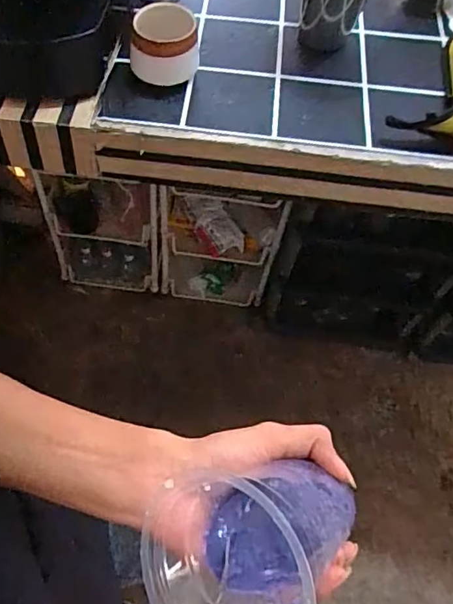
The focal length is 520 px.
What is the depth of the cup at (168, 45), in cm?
57.8
